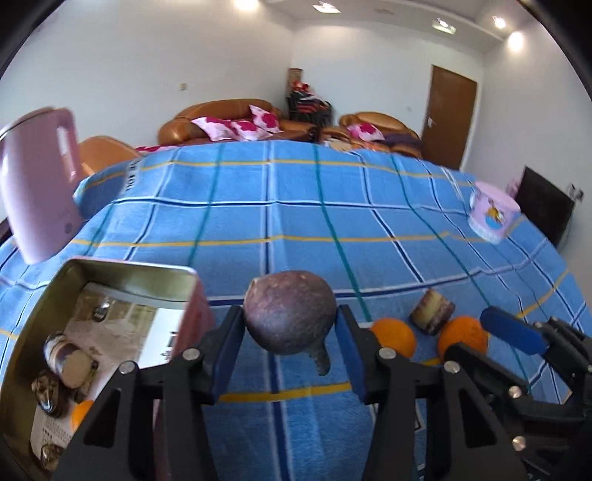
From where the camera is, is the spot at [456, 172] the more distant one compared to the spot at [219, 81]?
Nope
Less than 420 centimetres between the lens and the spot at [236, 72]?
Yep
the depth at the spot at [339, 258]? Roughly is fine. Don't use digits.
Twenty-three centimetres
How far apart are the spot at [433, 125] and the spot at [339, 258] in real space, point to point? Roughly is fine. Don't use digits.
Four hundred twenty-six centimetres
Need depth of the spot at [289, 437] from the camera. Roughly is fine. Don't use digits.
Ten centimetres
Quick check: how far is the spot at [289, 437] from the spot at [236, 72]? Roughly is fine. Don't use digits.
Three hundred fifty-six centimetres
